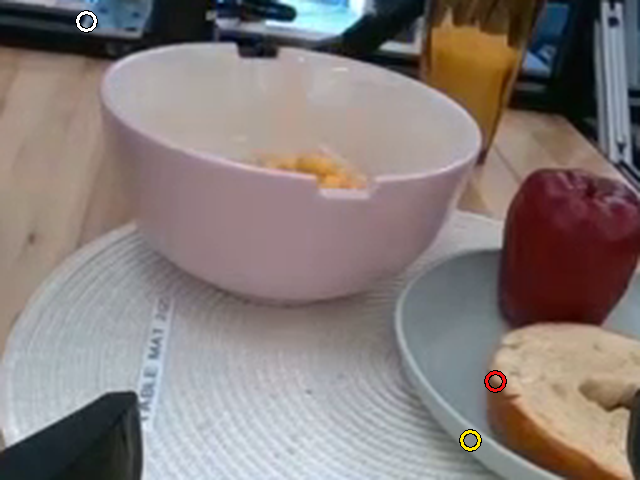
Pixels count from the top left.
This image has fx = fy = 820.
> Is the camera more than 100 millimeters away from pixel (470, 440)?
yes
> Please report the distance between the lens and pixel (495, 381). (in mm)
Roughly 332 millimeters.
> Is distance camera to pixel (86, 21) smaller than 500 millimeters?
no
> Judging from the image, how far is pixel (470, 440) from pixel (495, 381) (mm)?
The distance is about 30 millimeters.
